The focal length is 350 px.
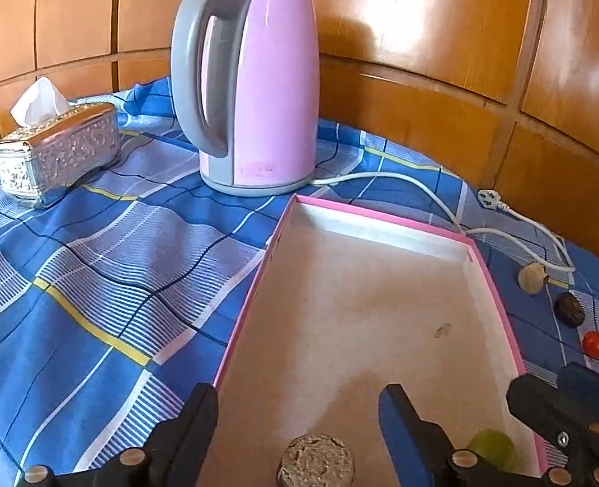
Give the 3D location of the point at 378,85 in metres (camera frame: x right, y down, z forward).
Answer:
(0.120, -0.247, 0.484)

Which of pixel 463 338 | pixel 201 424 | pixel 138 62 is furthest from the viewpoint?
pixel 138 62

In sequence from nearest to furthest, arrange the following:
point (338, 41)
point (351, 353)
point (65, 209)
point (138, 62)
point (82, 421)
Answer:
point (82, 421), point (351, 353), point (65, 209), point (338, 41), point (138, 62)

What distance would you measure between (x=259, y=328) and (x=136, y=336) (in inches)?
3.24

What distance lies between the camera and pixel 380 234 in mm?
331

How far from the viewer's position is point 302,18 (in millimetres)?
304

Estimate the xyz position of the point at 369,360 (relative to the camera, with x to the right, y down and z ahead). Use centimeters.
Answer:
(4.7, 7.5, 21.3)

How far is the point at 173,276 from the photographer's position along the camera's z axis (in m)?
0.257

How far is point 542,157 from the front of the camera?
429 millimetres

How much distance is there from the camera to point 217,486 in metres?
0.131

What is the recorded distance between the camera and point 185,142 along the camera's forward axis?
0.515m

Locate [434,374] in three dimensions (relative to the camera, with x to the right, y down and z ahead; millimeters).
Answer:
(92, 86, 209)

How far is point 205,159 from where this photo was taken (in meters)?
0.378

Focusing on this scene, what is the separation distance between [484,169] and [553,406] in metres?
0.479

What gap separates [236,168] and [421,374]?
27.5 cm

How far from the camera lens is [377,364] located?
0.689ft

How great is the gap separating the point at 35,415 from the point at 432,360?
26.6 cm

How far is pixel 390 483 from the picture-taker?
143 mm

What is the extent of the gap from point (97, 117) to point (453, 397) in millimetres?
519

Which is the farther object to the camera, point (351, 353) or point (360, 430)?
point (351, 353)

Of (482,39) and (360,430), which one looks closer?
(360,430)

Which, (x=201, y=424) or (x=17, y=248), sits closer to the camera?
(x=201, y=424)

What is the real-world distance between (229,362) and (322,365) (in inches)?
2.54
